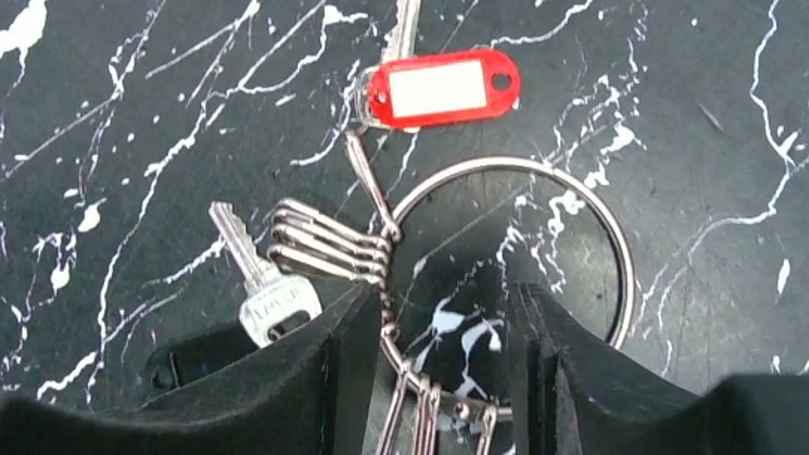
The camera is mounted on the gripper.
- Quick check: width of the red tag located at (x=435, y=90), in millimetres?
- 22 mm
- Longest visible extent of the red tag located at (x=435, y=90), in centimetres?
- 4.8 cm
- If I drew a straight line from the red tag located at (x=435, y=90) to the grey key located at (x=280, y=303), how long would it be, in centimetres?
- 8.5 cm
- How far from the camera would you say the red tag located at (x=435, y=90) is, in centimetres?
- 18.7 cm
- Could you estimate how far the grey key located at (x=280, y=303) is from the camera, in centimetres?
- 18.9 cm
